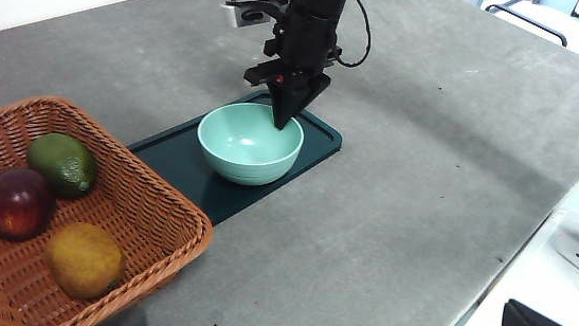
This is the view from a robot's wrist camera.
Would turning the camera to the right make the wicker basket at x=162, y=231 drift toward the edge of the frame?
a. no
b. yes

b

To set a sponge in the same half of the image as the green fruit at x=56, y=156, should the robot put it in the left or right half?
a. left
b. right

a

